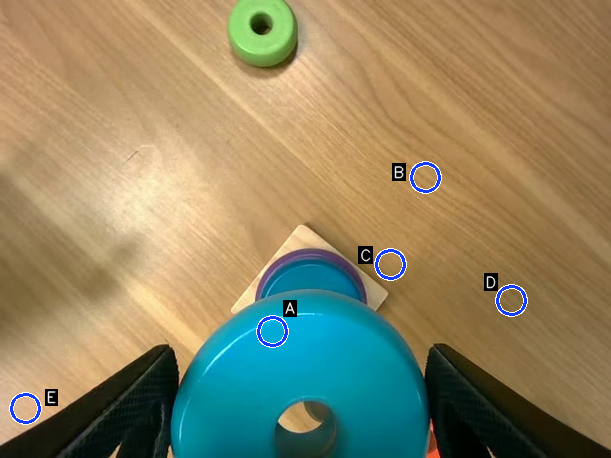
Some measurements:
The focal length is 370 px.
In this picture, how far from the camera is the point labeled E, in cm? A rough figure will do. 29 cm.
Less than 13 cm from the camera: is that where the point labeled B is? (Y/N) N.
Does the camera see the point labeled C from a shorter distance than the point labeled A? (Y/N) N.
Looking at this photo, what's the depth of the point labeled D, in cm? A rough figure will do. 29 cm.
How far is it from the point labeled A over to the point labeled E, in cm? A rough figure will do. 31 cm.
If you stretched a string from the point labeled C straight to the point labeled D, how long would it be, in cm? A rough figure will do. 10 cm.
